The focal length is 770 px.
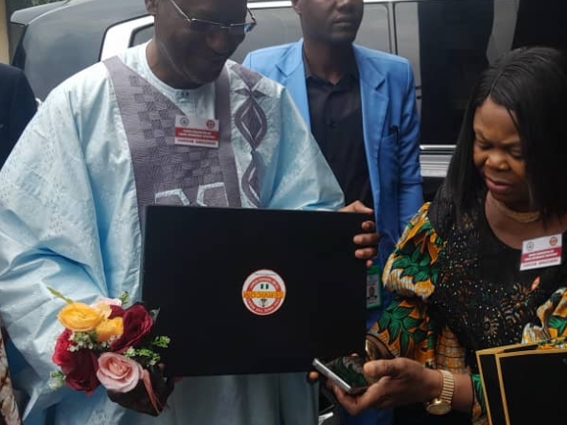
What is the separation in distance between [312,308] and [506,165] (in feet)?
1.79

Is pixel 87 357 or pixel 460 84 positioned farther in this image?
pixel 460 84

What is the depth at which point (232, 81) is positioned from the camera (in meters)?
2.09

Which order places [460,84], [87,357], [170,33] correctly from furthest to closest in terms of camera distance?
[460,84] > [170,33] > [87,357]

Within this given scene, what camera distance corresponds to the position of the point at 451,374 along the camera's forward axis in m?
1.80

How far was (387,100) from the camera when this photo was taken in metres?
2.99

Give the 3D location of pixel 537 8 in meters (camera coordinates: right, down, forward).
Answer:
(1.15, -0.93, 3.37)

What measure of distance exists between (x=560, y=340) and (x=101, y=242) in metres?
1.08

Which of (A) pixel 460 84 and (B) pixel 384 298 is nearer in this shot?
(B) pixel 384 298

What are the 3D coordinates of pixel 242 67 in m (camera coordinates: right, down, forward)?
(-0.11, -0.41, 2.17)

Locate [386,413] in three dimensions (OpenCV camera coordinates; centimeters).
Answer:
(37, 73, 278)

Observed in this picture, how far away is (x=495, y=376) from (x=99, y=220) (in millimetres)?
1018

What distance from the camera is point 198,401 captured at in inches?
76.2

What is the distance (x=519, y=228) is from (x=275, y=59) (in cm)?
163

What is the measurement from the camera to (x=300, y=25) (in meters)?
3.60

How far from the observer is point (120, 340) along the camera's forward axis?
159cm

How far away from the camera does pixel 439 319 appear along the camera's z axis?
191 centimetres

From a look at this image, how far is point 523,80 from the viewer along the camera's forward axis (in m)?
1.69

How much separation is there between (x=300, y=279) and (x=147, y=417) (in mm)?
505

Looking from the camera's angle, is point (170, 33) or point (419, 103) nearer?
point (170, 33)

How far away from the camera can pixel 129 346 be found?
1.60 metres

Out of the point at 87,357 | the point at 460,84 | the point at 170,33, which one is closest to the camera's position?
the point at 87,357

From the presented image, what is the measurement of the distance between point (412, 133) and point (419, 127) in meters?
0.08
